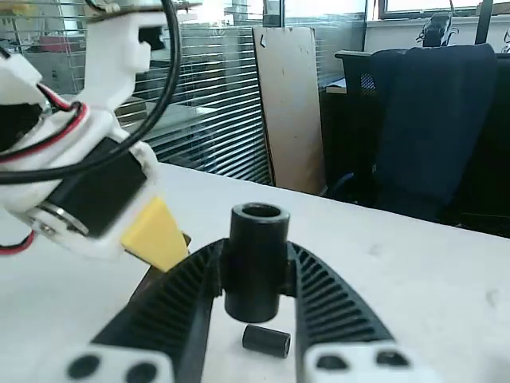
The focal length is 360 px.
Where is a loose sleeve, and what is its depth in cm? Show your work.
Position in the image: (264, 341)
Edges: (243, 335), (290, 347)
Size in the image = sqrt((290 - 243)^2 + (347 - 335)^2) = 49 px
Physical size ≈ 3.5 cm
Distance = focal length * physical size / size in the image = 360 * 3.5 / 49 = 25.7 cm
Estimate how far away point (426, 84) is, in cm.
50.2
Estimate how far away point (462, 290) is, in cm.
33.1
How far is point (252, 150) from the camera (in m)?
1.614
